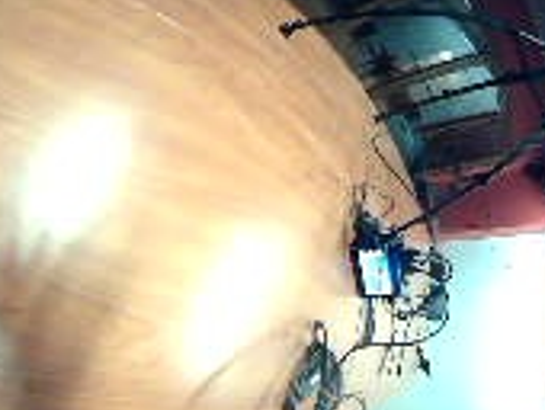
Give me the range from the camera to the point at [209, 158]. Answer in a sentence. The z-distance from the camera to the point at [209, 158] is 0.310 m.
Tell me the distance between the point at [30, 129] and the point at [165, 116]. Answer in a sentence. Measured in 3D, the distance from the point at [30, 129] to the point at [165, 116] is 0.156 m.
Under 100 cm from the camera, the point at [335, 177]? yes
